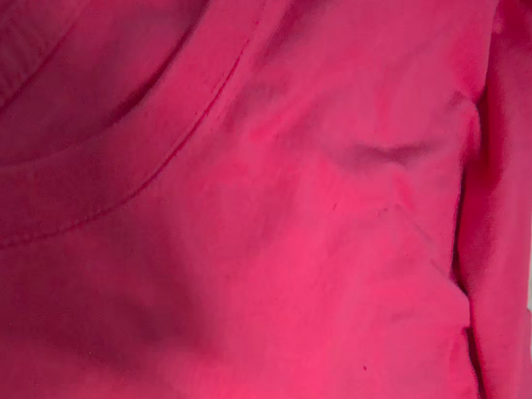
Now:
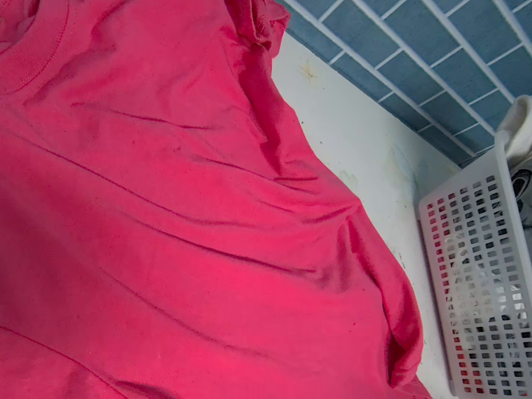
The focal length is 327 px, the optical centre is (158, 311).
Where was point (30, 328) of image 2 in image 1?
[154, 270]
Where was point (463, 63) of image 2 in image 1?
out of view
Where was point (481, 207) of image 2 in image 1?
out of view
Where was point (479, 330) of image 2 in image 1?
out of view
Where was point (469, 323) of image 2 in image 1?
out of view
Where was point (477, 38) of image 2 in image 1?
out of view
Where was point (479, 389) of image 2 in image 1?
out of view
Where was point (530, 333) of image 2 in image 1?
out of view
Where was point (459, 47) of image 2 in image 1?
out of view
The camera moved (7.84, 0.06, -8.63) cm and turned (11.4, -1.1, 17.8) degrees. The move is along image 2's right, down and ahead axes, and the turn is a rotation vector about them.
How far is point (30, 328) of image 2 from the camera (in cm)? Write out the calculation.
Match in image 1: (154, 270)
Lens distortion: small
With the camera's turn undone = (154, 270) rotated by (-11.4, 1.1, -17.8) degrees = (158, 336)
Disparity in x = 158 − 30 = 128 px
Pixels from centre = 158 − 158 = 0 px
Depth = (focal length × move right − pixels from centre × move ahead) ÷ disparity = (327 × 7.84 − 0 × (-8.63)) ÷ 128 = (2563.68 − 0) ÷ 128 = 2563.68 ÷ 128 = 20.0 cm
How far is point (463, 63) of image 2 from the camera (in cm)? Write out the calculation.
Match in image 1: out of view, so can't triangulate
Depth ≈ 46.3 cm
